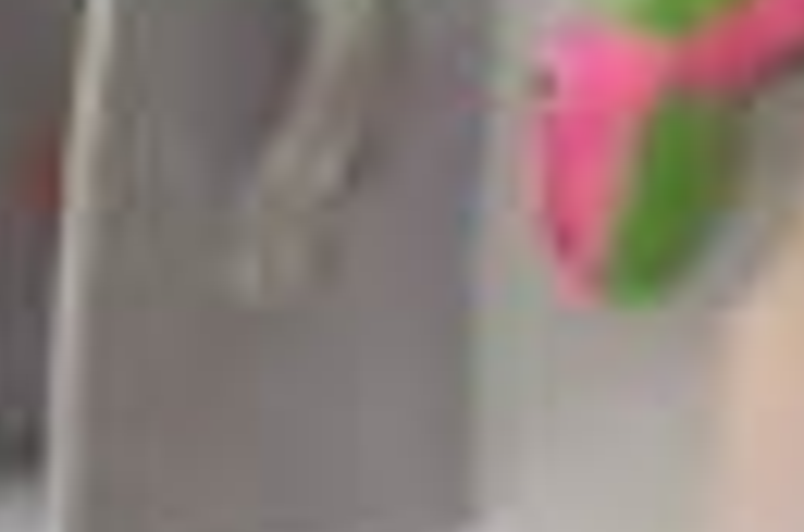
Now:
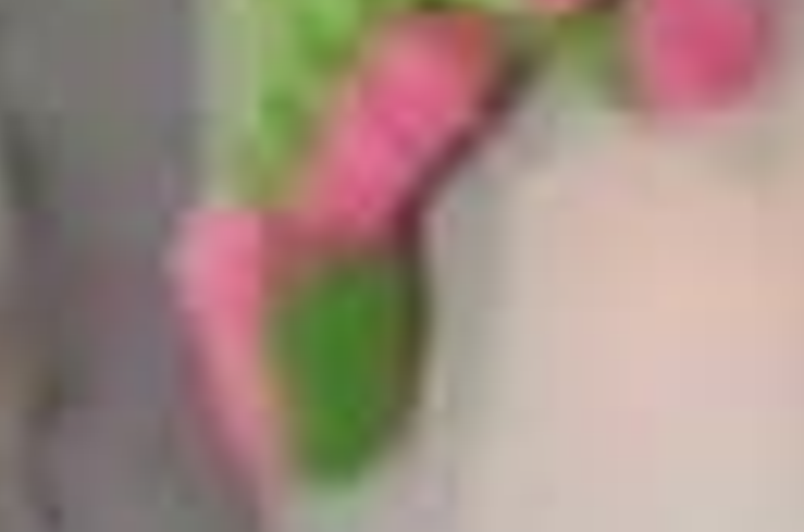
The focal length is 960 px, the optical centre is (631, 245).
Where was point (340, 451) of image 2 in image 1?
[654, 266]
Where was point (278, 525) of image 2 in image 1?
[487, 353]
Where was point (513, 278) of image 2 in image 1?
out of view
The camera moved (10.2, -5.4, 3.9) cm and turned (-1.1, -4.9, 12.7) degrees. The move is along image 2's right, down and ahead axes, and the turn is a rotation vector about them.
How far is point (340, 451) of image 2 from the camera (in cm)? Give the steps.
In image 1: (654, 266)
Lens distortion: too large to triangulate
Estimated depth ≈ 23.6 cm
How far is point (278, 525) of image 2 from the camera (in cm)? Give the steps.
In image 1: (487, 353)
Lens distortion: too large to triangulate
Estimated depth ≈ 29.6 cm
